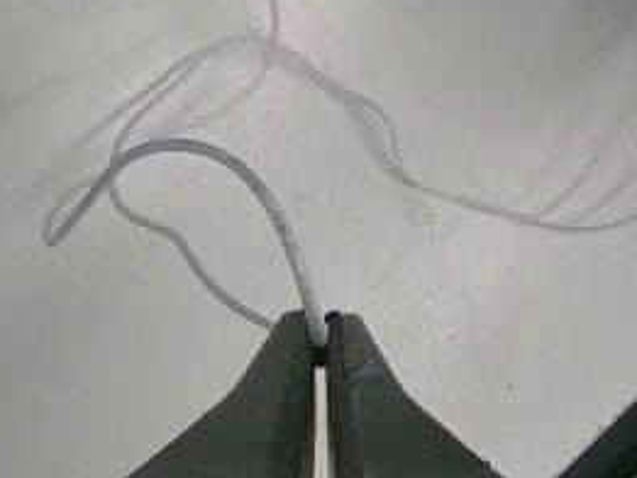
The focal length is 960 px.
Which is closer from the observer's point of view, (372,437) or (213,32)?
(372,437)

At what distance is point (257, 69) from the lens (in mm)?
309

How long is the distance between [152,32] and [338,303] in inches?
4.22

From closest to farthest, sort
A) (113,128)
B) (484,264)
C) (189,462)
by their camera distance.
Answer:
(189,462) < (113,128) < (484,264)

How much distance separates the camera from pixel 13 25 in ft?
0.942

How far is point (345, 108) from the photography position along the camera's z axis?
31.9 cm

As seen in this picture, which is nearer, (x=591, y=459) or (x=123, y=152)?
(x=123, y=152)

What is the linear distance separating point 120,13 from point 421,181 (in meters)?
0.113

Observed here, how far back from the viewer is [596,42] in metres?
0.343

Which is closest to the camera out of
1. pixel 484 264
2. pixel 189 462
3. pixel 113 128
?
pixel 189 462

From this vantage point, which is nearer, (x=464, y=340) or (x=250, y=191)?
(x=250, y=191)

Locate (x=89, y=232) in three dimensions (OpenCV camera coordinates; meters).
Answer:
(-0.071, -0.002, 0.299)

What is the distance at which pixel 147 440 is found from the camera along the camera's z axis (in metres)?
0.310

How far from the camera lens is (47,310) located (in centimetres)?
29.7

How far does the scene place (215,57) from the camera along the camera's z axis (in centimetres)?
30.5

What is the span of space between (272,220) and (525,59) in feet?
0.353

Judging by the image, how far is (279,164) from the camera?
0.314 meters

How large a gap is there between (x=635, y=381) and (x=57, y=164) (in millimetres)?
225

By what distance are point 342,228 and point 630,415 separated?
13.7 cm

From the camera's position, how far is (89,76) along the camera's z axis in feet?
0.966

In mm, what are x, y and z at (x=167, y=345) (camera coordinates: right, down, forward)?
(-48, 34, 309)

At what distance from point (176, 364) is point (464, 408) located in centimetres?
10.5

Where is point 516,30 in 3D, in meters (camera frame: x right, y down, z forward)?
(0.069, -0.073, 0.334)
